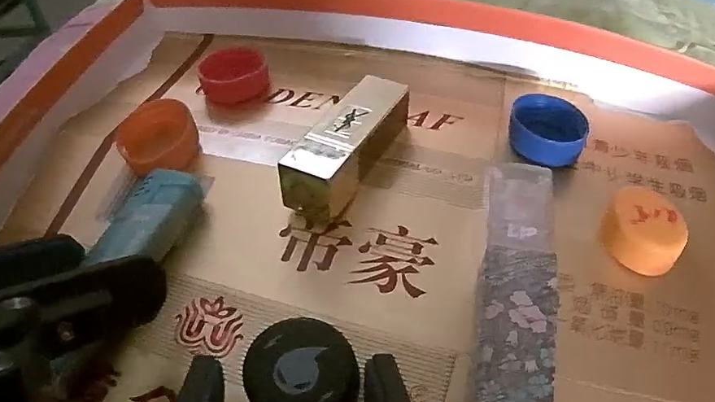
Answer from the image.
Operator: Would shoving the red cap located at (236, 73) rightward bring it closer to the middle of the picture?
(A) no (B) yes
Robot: B
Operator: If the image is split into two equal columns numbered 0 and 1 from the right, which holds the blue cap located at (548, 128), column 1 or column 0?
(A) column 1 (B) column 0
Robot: B
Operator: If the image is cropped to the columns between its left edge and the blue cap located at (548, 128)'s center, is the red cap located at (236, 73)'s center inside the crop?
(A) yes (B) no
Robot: A
